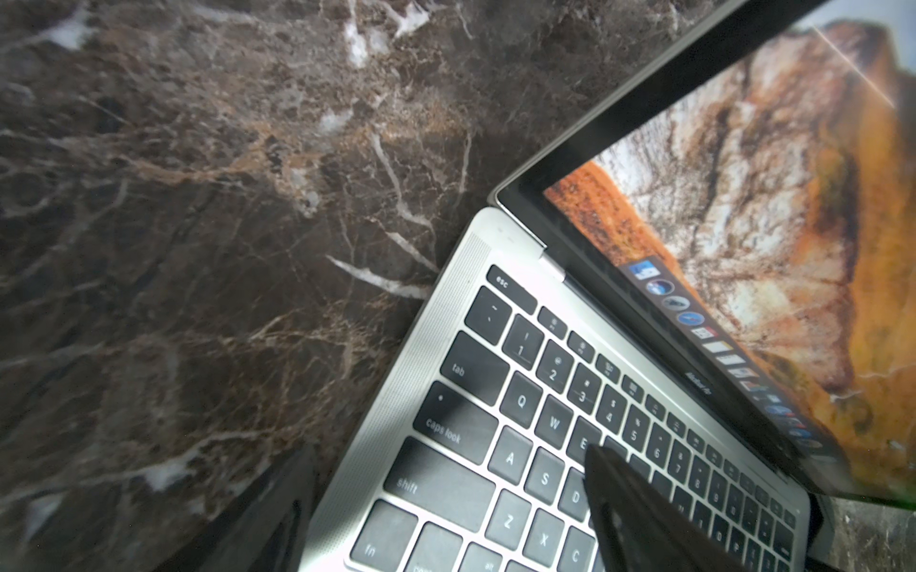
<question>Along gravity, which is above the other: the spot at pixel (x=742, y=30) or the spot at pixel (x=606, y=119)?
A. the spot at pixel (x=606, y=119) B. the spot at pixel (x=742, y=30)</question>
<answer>B</answer>
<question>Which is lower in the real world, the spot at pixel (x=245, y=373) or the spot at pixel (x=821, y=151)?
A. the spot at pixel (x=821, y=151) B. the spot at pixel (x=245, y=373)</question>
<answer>B</answer>
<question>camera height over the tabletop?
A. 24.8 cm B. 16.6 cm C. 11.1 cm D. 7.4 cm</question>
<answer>C</answer>
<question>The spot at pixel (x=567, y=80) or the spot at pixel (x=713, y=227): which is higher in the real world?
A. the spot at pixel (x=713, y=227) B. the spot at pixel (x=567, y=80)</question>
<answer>A</answer>
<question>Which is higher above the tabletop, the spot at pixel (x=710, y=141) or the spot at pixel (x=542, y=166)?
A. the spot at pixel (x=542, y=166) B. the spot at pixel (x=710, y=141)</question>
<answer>B</answer>
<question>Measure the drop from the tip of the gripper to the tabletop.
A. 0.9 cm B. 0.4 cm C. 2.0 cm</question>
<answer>C</answer>
